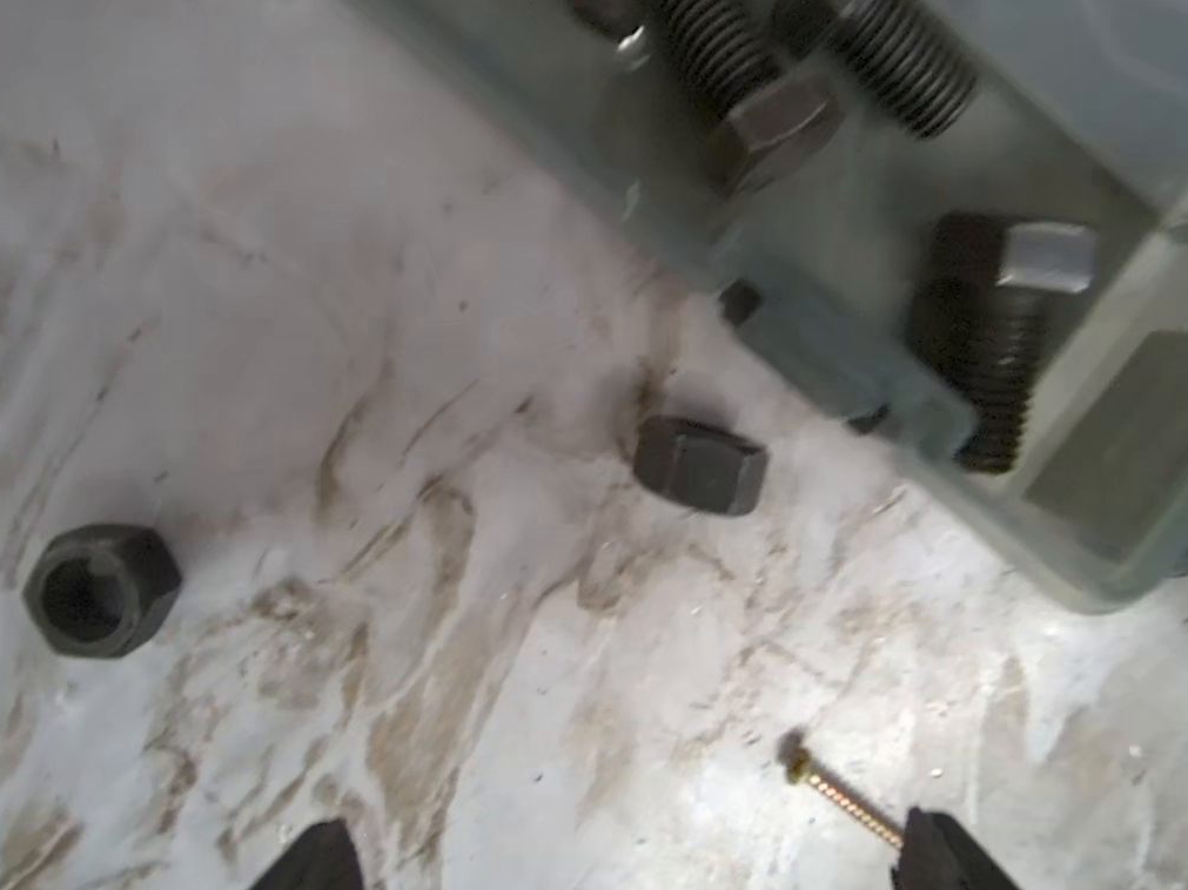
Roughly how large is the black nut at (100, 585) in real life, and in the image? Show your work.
Real span: about 2.2 cm
Edges: (67, 532), (138, 645)
Span in the image = sqrt((138 - 67)^2 + (645 - 532)^2) = 133 px
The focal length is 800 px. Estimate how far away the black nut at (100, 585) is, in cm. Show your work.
Distance = focal length * real span / span in the image = 800 * 2.2 / 133 = 13.2 cm
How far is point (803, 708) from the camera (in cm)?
15.8
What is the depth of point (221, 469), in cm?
15.1
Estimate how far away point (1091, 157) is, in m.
0.145
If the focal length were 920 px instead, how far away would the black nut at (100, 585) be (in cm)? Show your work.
Distance = focal length * real span / span in the image = 920 * 2.2 / 133 = 15.2 cm
